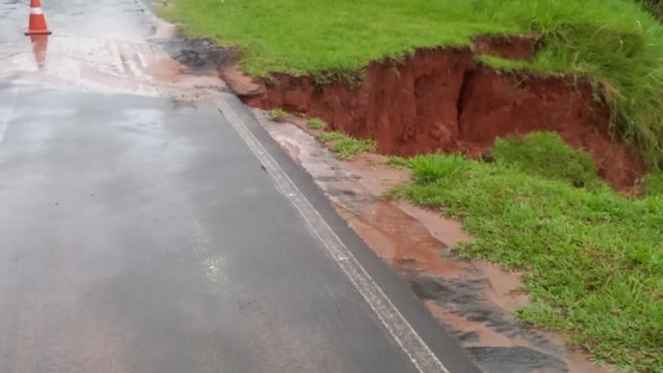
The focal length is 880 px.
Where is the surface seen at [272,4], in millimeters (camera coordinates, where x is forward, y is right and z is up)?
(15370, -1048, 3231)

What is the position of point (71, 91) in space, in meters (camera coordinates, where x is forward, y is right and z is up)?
(9.65, -2.86, 1.05)

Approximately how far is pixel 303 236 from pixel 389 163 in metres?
1.88

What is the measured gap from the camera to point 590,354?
4.20 m

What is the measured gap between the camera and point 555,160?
9910 mm

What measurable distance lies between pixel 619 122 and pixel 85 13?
9.37 m

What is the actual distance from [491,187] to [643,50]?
770cm

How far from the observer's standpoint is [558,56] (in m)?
12.7

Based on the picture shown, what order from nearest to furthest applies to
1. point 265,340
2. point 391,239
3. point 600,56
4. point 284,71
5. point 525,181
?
point 265,340 → point 391,239 → point 525,181 → point 284,71 → point 600,56

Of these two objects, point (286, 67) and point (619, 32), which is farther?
point (619, 32)

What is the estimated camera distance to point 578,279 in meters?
4.92

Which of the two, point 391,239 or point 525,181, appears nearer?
point 391,239

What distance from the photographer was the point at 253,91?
9.68 m

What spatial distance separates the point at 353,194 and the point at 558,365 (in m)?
2.68

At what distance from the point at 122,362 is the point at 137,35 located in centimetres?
983

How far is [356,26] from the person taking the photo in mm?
12738

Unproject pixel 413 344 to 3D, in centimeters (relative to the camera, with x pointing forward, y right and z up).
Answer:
(434, 40, -77)

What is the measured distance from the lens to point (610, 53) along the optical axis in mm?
12670

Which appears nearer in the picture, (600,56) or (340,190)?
(340,190)

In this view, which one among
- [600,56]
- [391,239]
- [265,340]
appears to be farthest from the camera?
[600,56]

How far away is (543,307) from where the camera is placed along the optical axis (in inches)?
183

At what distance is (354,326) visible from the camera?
4.51m

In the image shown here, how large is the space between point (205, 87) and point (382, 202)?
415 centimetres
